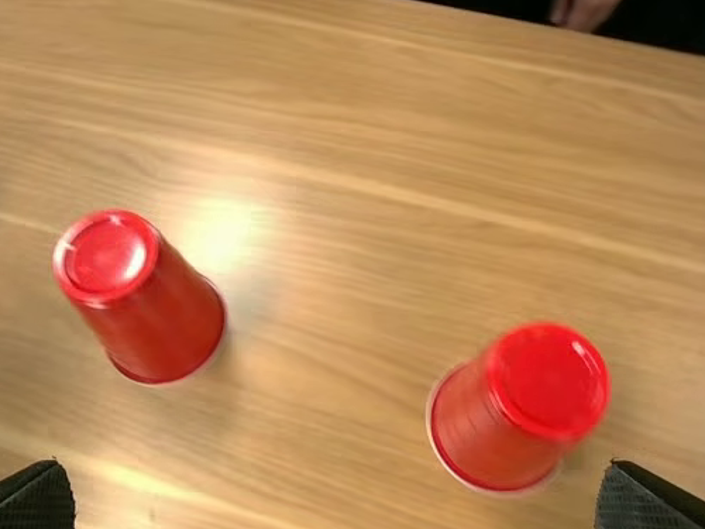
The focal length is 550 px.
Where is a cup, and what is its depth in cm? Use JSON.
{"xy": [154, 313], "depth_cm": 33.2}
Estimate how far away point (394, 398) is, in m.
0.392
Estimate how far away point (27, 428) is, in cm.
39.1
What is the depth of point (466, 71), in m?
0.515
